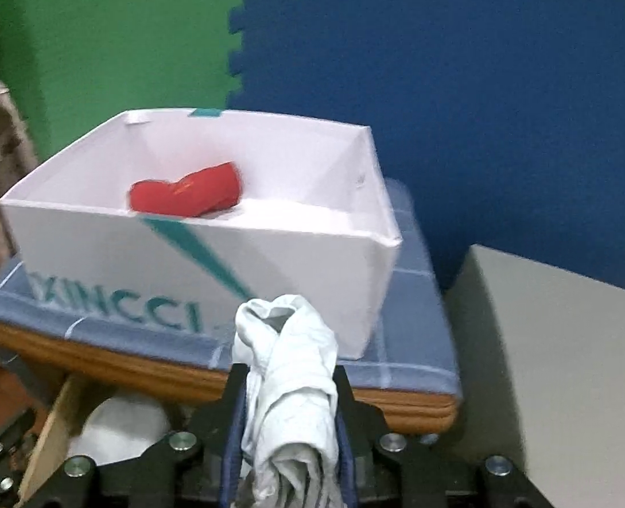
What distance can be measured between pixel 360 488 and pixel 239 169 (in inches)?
15.20

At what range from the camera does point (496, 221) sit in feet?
1.932

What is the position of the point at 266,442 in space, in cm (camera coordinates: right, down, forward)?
(-1.1, 4.7, 7.9)

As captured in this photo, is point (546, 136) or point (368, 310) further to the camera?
point (546, 136)

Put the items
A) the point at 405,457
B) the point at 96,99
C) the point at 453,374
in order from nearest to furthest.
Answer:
the point at 405,457 → the point at 453,374 → the point at 96,99

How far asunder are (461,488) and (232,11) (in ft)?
1.953

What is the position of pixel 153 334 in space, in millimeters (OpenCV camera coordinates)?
(-124, 62, 251)

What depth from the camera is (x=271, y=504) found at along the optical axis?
0.085 metres

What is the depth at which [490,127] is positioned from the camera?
1.618ft

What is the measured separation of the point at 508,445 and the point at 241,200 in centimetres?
40.6

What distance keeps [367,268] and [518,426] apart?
23.0cm

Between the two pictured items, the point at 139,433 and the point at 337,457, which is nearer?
the point at 337,457

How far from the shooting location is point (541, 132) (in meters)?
0.474

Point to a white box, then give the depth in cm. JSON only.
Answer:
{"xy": [201, 250], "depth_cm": 20.0}

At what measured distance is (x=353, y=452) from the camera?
7.4cm

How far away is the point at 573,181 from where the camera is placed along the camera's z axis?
0.505m

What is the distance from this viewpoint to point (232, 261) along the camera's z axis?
0.204 metres

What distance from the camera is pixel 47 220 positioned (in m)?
0.191
